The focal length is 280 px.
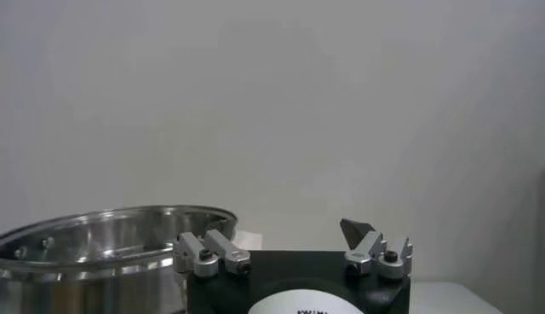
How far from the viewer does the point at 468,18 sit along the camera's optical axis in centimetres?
60.6

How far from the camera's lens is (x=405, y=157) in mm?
642

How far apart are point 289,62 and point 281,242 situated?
41.7 cm

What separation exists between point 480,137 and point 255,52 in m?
0.548

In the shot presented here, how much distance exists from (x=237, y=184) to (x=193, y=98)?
22.1 centimetres

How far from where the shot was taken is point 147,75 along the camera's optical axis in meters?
0.635

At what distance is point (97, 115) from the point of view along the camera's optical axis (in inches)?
25.21

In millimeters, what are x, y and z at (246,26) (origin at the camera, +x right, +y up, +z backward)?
(-66, 296, -623)

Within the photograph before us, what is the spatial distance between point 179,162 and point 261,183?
0.641 ft

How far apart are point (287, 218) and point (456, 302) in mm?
387

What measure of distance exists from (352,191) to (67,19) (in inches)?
29.99

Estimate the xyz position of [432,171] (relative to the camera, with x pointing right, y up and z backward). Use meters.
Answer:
(0.364, -0.030, -0.646)

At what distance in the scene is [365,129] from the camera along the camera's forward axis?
634 millimetres

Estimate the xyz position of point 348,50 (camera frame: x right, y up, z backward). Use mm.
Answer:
(162, 238, -618)

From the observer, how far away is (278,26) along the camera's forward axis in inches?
24.41

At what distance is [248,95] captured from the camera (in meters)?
0.634

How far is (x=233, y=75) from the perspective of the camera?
632mm

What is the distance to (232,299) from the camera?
12.9 centimetres
